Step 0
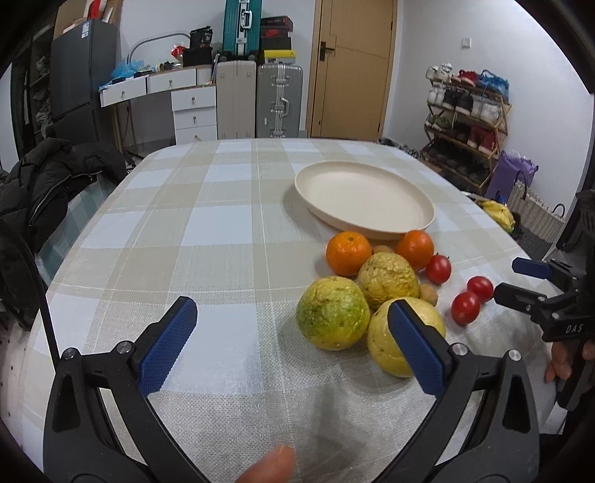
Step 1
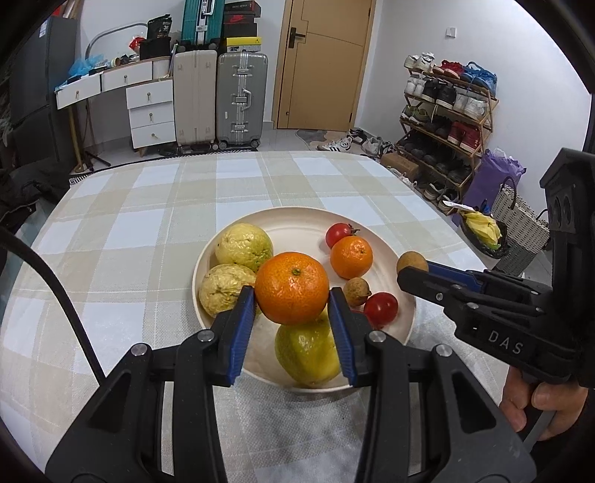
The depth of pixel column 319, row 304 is 12.3 centimeters.
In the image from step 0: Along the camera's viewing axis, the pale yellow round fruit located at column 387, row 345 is 13.5 centimeters out.
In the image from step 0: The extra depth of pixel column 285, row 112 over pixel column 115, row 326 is 169.7 centimeters.
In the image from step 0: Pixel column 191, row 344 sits 17.1 centimeters from the camera.
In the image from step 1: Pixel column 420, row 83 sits 140.1 centimeters from the camera.
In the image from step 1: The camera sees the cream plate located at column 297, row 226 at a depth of 32.9 centimeters.
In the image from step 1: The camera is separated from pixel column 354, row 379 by 6.5 centimeters.
